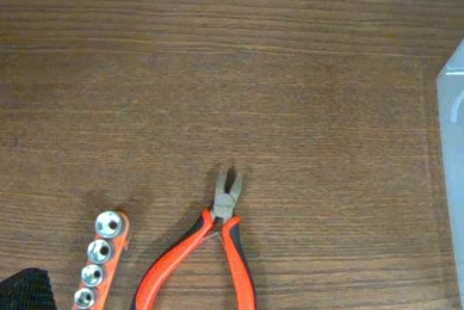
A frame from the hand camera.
If a sideways scanning beam hits the red-handled pliers seen at column 219, row 212 after the orange socket rail seen at column 107, row 247, is it travelling toward the left or right?
[A] right
[B] left
Answer: [A]
If I tell someone standing where the camera is to look right of the orange socket rail seen at column 107, row 247 to find the red-handled pliers seen at column 219, row 212, is that correct advice?
[A] yes
[B] no
Answer: [A]
